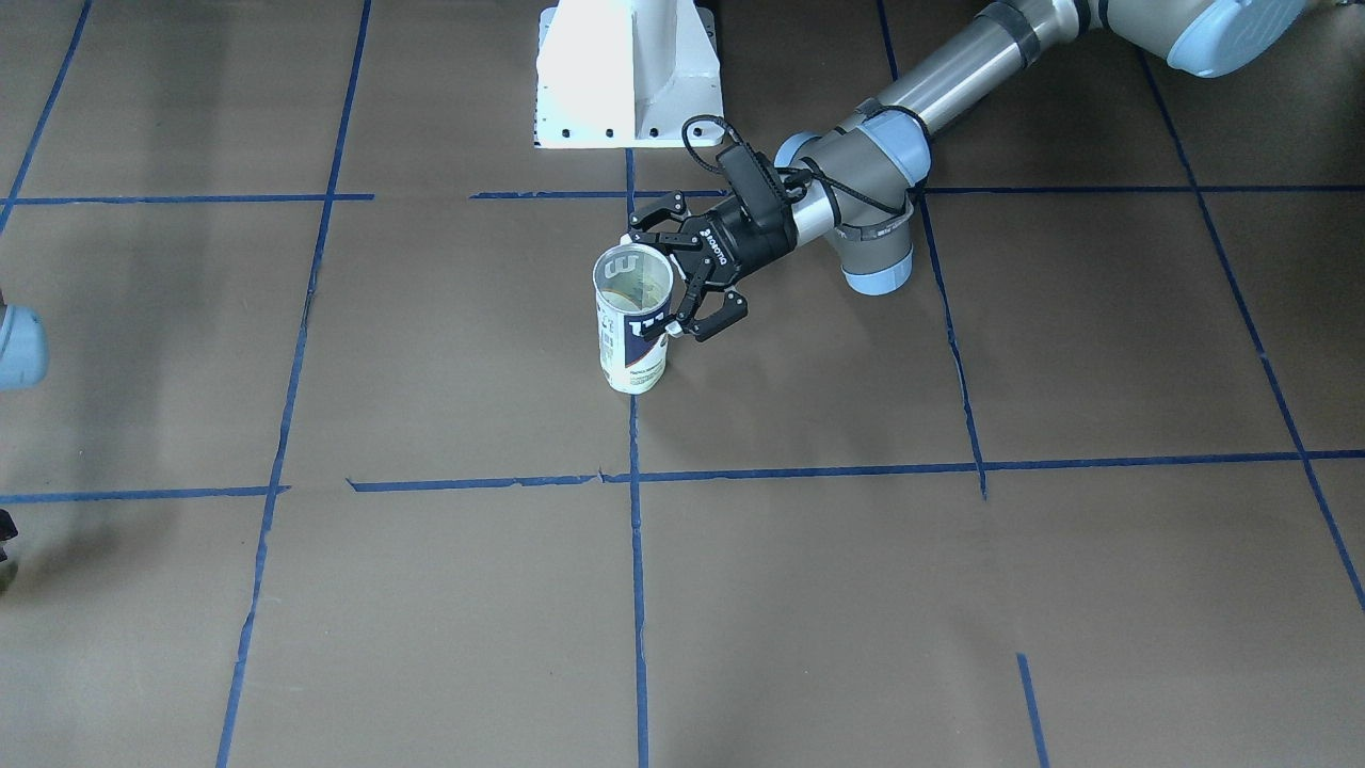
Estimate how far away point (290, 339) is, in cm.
88.5
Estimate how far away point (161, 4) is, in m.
1.101
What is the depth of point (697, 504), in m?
0.823
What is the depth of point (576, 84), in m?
1.053
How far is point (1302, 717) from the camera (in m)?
0.760
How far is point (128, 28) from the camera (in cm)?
107.4
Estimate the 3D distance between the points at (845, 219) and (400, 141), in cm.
65.0
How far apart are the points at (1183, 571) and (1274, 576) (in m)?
0.102
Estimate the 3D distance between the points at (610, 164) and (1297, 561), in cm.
95.6
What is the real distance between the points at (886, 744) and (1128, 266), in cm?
70.0
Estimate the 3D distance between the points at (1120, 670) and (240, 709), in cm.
89.6
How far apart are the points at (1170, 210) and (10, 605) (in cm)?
146.8
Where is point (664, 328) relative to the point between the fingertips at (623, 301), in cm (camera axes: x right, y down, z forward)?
4.1, 2.8, -1.8
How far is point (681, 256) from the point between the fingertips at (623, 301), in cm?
7.2
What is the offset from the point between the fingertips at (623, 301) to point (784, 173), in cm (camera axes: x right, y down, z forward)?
15.5, -11.9, -2.3
